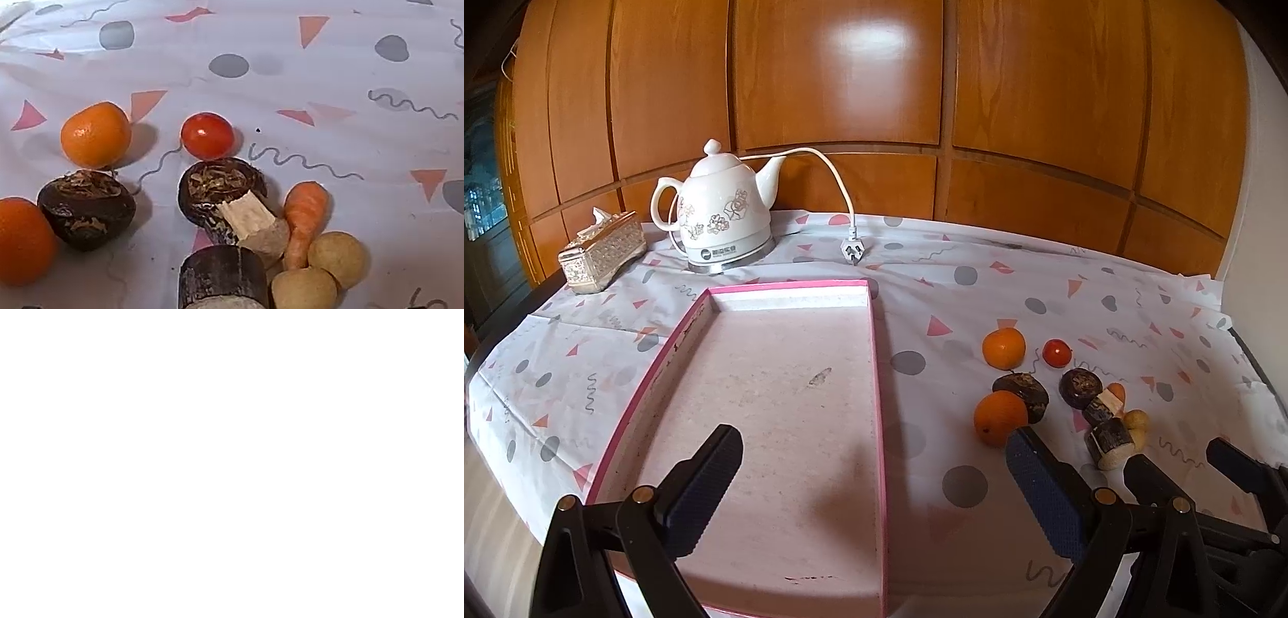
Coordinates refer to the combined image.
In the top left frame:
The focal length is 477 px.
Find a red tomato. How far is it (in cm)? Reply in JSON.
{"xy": [208, 134], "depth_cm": 26.9}
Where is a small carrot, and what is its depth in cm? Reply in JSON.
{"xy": [303, 221], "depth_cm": 22.3}
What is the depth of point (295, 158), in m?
0.276
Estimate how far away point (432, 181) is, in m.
0.261
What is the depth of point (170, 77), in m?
0.347
